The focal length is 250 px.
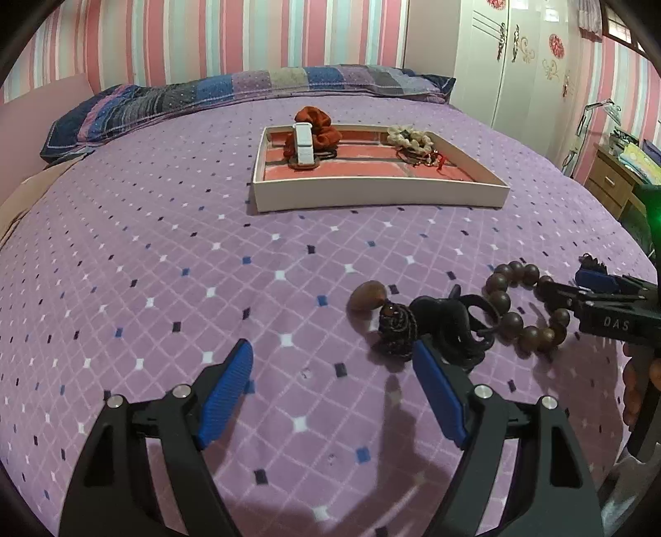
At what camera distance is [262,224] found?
227mm

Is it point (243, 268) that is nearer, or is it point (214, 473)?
point (214, 473)

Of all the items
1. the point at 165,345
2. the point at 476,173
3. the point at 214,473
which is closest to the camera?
the point at 214,473

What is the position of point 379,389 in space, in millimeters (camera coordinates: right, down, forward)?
(27, 65, 128)

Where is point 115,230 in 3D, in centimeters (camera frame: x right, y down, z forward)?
(-26.5, -4.9, 22.5)

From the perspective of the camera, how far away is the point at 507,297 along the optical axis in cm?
15.4

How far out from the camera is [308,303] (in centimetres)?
16.7

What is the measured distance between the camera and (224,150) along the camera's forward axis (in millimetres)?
388

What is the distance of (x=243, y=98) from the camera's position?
0.829m

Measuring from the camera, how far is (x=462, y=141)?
0.520 m

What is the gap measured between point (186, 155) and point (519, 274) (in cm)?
54.0

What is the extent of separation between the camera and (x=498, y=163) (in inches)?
17.41

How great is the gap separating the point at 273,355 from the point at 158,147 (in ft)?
2.041

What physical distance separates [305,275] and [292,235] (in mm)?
49

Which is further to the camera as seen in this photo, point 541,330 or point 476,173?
point 476,173

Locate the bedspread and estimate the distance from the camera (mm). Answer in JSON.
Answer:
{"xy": [206, 248], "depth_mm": 201}

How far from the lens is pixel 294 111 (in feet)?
2.085

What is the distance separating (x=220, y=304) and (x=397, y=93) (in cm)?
130.1
